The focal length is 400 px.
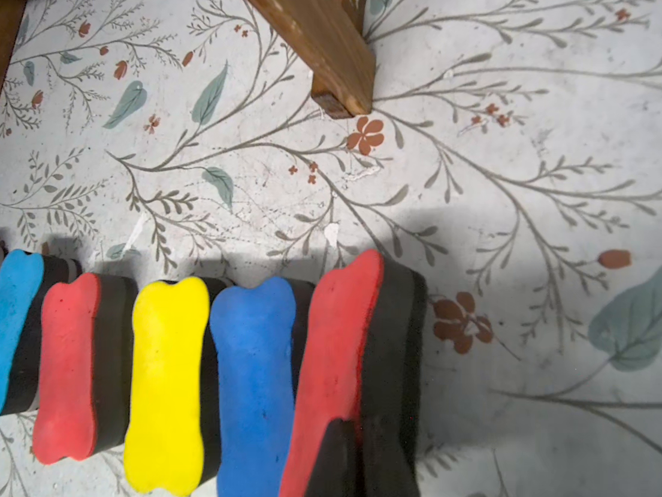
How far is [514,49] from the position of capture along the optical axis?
0.140m

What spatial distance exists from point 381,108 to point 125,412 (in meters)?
0.164

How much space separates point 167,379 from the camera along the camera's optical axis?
0.529 feet

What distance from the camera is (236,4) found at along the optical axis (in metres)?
0.210

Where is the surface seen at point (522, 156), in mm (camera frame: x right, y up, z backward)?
(67, 30, -135)

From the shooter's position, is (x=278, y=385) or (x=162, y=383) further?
(x=162, y=383)

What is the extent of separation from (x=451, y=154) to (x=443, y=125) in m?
0.012

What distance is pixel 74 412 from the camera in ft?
0.595

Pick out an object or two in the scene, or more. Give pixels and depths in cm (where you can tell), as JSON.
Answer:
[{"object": "red eraser", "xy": [334, 351]}, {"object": "blue eraser", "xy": [254, 393], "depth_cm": 14.3}]

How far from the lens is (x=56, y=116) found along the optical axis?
10.45 inches

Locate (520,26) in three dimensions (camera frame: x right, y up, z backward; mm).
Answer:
(72, 78, -140)

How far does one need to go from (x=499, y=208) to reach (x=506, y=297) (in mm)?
29

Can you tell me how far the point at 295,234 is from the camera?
17.2cm

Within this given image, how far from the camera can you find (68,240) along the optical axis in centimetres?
23.8

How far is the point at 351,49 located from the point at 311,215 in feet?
0.207

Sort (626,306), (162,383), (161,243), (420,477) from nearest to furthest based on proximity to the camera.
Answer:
(626,306) → (420,477) → (162,383) → (161,243)

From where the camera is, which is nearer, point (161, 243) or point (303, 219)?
point (303, 219)

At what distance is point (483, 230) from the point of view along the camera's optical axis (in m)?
0.137
